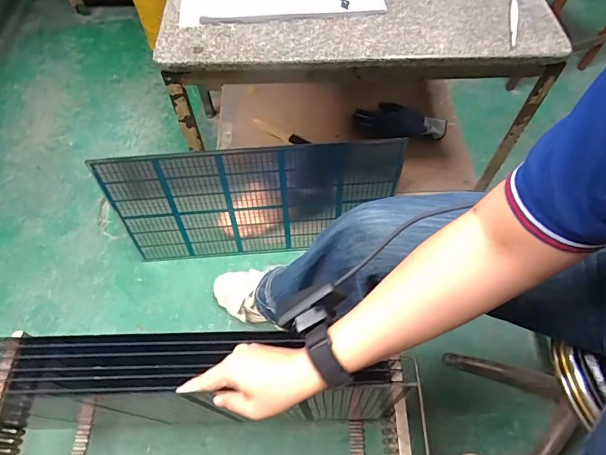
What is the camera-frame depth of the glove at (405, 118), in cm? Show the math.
Opposite edges: (352, 119), (447, 121)
Physical size across the line of sight ≈ 23.5 cm
Size in pixels = √((447 - 352)² + (121 - 119)²) = 95 px
Focal length ≈ 410 px
Depth = focal length × physical size / size in pixels = 410 × 23.5 / 95 = 101.4 cm
